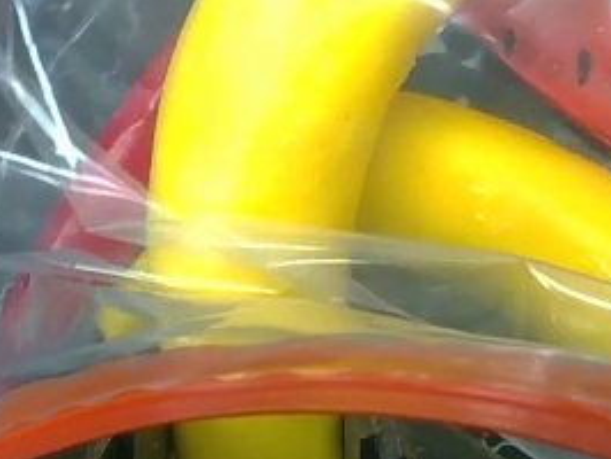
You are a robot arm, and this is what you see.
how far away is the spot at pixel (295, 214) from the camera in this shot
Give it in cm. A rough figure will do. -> about 13 centimetres
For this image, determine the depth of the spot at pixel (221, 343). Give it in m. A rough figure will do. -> about 0.11 metres
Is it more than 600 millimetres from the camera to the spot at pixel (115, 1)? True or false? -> false
